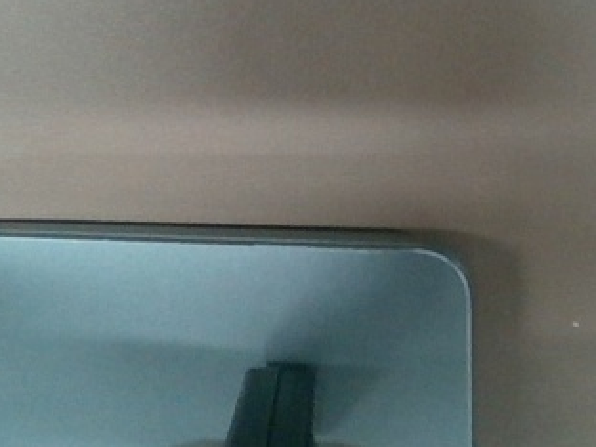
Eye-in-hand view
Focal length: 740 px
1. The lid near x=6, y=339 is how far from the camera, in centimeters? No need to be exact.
19 cm
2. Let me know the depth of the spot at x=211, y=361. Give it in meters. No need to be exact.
0.17 m
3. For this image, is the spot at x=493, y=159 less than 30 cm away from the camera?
Yes
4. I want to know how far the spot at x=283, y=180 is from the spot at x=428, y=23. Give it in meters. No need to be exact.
0.05 m
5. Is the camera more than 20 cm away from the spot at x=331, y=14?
No
